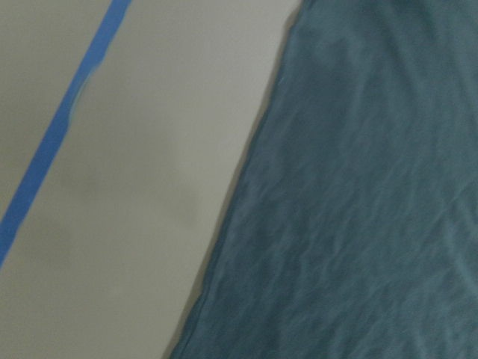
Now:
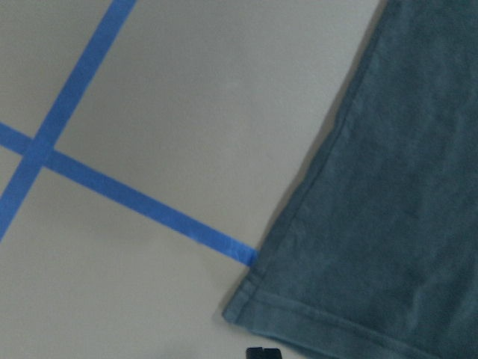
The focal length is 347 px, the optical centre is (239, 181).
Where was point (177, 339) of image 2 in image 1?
out of view
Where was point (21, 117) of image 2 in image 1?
out of view
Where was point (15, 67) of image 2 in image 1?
out of view
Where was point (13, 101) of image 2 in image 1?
out of view
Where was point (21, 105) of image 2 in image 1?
out of view
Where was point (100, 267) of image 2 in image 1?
out of view
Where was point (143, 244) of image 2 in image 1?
out of view
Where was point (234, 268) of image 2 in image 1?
out of view
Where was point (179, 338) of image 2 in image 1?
out of view
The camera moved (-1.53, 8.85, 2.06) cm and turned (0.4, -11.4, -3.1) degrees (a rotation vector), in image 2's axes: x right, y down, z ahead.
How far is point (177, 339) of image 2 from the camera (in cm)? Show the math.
Same point in image 1: out of view, so can't triangulate
Depth by eye ≈ 18.7 cm
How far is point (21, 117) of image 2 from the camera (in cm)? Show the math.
Same point in image 1: out of view, so can't triangulate
Depth by eye ≈ 17.1 cm
